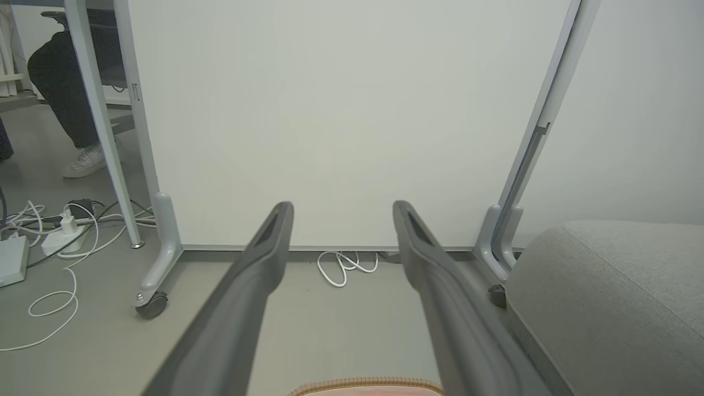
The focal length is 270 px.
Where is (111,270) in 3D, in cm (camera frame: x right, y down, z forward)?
(-70.2, 23.7, 75.6)

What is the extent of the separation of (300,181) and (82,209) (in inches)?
33.13

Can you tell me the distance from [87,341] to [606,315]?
103.1cm

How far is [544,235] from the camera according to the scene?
0.597m

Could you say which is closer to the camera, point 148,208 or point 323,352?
point 323,352

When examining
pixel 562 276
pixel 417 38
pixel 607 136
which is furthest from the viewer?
pixel 607 136

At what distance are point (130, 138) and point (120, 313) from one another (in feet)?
5.213

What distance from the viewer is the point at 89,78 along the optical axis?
66.9cm

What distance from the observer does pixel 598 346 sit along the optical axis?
422 millimetres

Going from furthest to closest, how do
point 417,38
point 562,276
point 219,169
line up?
point 219,169
point 417,38
point 562,276

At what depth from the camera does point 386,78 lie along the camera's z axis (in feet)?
2.088

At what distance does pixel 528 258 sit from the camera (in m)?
0.614

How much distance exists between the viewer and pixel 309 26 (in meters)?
0.570

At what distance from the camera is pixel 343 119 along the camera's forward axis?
2.187ft

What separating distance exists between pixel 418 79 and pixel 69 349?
996 millimetres

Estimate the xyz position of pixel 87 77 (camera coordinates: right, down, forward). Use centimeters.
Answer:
(-69.2, -29.2, 66.7)

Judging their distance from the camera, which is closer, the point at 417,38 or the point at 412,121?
the point at 417,38

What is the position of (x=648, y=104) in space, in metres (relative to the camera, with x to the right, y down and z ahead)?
(0.855, -0.247, 0.734)

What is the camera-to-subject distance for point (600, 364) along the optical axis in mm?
414

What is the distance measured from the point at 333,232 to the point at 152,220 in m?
0.701

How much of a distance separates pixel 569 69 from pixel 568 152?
240mm

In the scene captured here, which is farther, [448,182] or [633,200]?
[633,200]

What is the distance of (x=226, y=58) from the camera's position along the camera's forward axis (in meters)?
0.579
